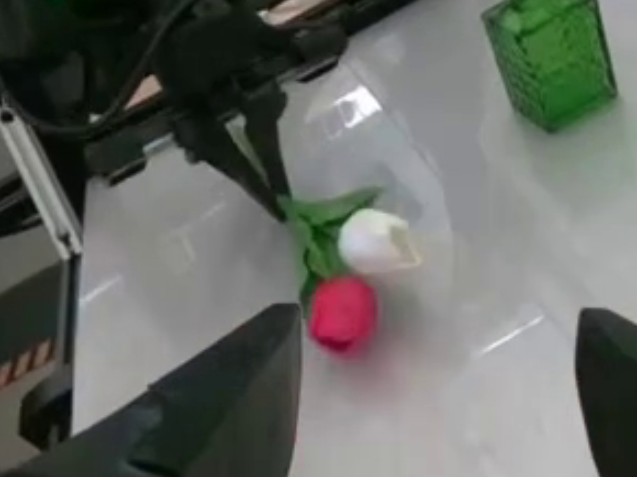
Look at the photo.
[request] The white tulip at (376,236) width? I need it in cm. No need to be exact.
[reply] 4 centimetres
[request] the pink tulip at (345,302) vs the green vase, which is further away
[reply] the green vase
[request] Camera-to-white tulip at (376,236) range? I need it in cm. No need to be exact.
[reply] 36 centimetres
